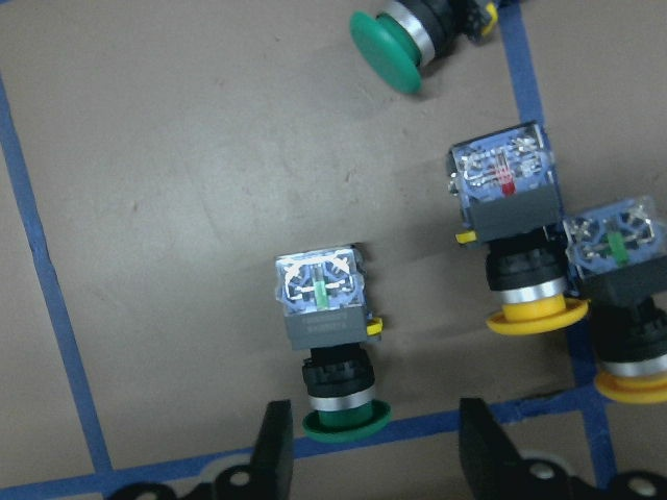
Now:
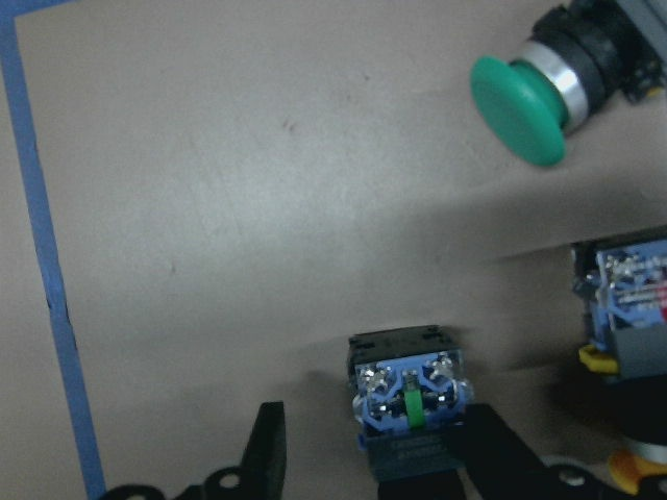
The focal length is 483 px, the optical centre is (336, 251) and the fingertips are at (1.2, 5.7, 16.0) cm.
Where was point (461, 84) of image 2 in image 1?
[349, 39]
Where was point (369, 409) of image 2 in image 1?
[286, 293]
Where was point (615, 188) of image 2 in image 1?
[472, 109]
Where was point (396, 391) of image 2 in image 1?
[306, 280]
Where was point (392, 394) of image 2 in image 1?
[303, 283]
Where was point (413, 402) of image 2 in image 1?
[319, 289]
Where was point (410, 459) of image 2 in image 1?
[317, 334]
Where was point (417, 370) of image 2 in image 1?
[321, 264]
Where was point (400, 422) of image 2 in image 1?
[310, 304]
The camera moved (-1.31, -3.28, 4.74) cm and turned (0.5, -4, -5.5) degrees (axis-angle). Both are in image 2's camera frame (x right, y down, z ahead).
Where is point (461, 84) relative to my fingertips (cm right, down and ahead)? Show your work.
Match in image 1: (349, 39)
Lens distortion: small
Without the rotation = (349, 39) rotated by (-0.5, 4, 5.5) degrees = (403, 47)
Shift in x = 403 − 461 = -58 px
Pixels from centre = 403 − 336 = 67 px
Depth = (focal length × move right − pixels from centre × move ahead) / shift = (483 × (-1.31) − 67 × 4.74) / (-58) = (-632.73 − 317.58) / (-58) = -950.31 / (-58) = 16.4 cm
Right of the camera = (x − centre x) × depth / focal length = (461 − 336) × 16.4 / 483 = 4.2 cm
Down from the camera = (y − centre y) × depth / focal length = (84 − 251) × 16.4 / 483 = -5.7 cm
From the fingertips = (right, down, depth) − fingertips = (4.2, -5.7, 16.4) − (1.2, 5.7, 16.0) = (3.0, -11.4, 0.4) cm
Between the fingers? no
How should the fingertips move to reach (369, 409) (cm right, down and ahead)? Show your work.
Match in image 1: (286, 293)
Lens distortion: small
Without the rotation = (286, 293) rotated by (-0.5, 4, 5.5) degrees = (316, 294)
Shift in y = 294 − 409 = -115 px
Pixels from centre = 294 − 251 = 43 px
Depth = (focal length × move down − pixels from centre × move ahead) / shift = (483 × (-3.28) − 43 × 4.74) / (-115) = (-1584.24 − 203.82) / (-115) = -1788.06 / (-115) = 15.5 cm
Right of the camera = (x − centre x) × depth / focal length = (369 − 336) × 15.5 / 483 = 1.1 cm
Down from the camera = (y − centre y) × depth / focal length = (409 − 251) × 15.5 / 483 = 5.1 cm
From the fingertips = (right, down, depth) − fingertips = (1.1, 5.1, 15.5) − (1.2, 5.7, 16.0) = (-0.1, -0.6, -0.5) cm
Between the fingers? yes
